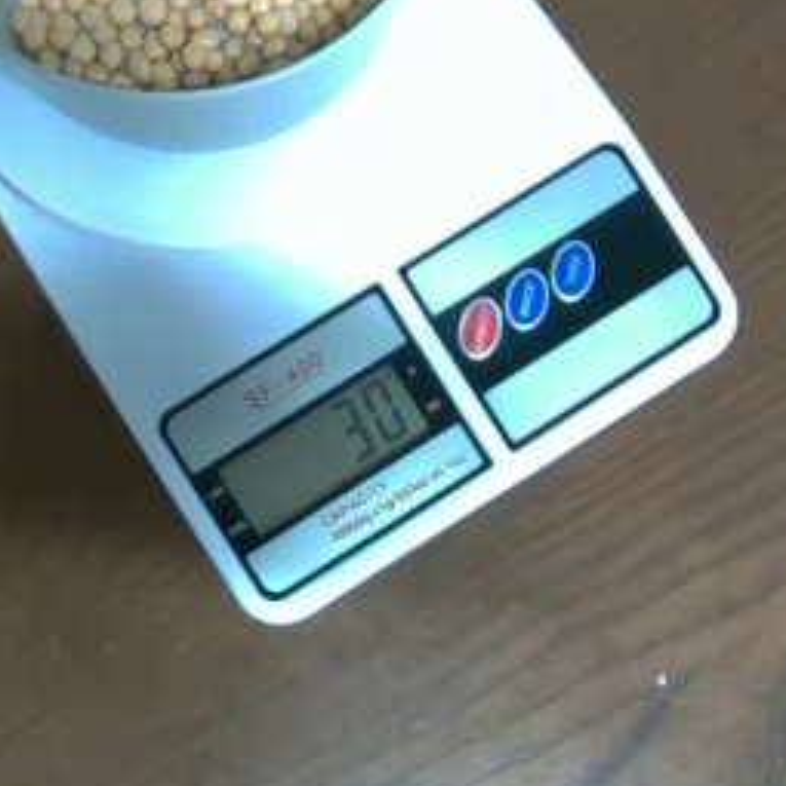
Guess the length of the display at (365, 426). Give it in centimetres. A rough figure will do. 5 cm
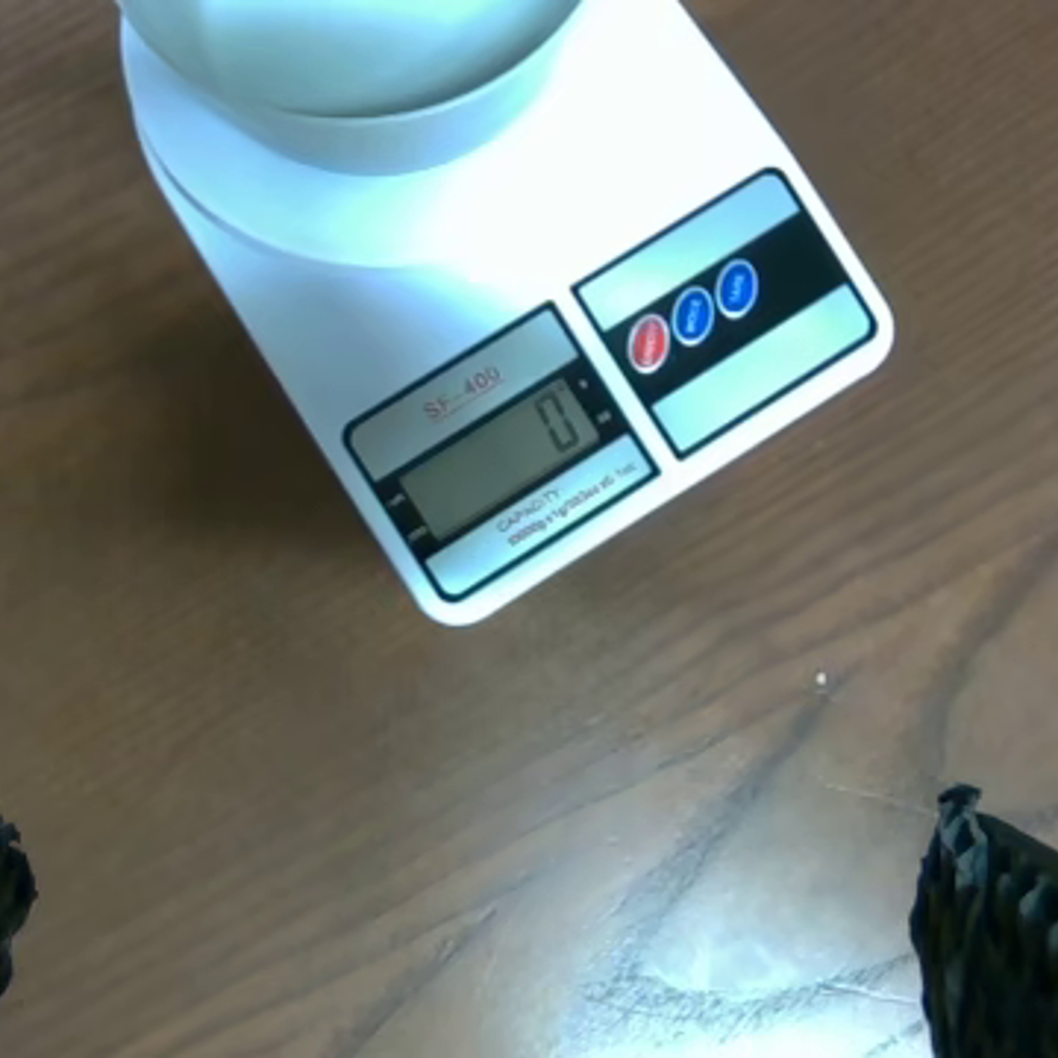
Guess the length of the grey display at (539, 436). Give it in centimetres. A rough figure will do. 5 cm
